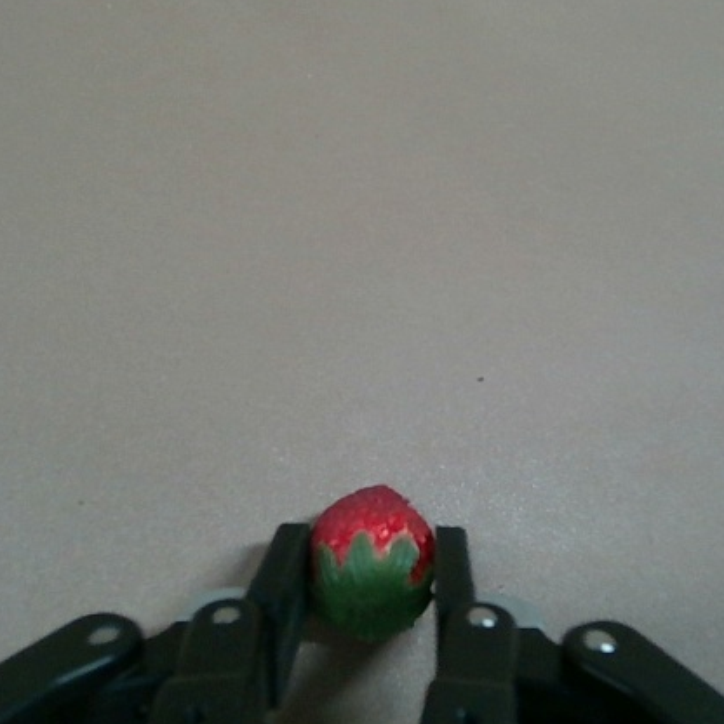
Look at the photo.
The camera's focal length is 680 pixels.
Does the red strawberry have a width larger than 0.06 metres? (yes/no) no
